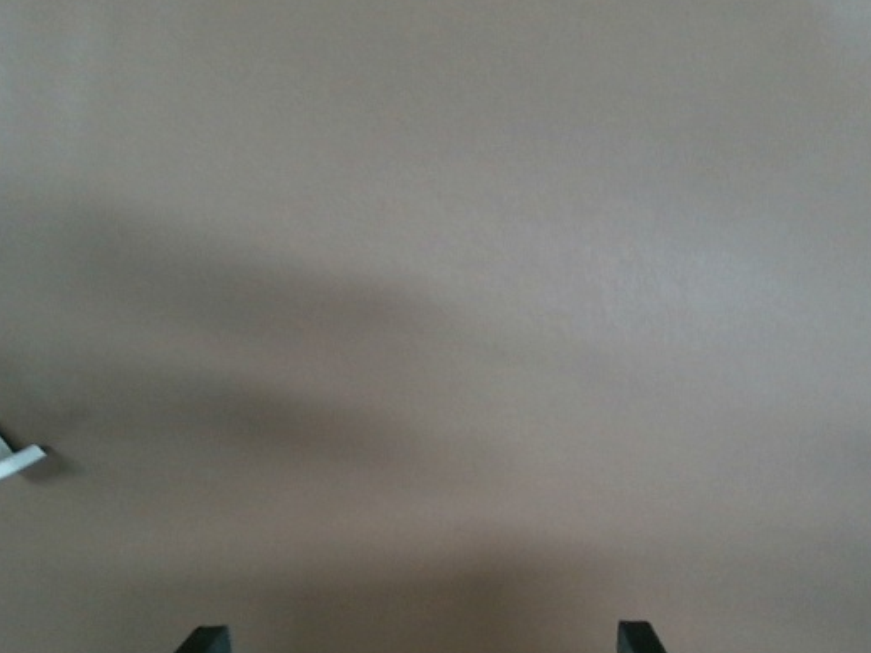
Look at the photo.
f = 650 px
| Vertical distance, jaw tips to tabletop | 22.1 cm |
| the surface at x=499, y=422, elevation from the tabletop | 0.0 cm |
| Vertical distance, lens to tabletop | 37.1 cm |
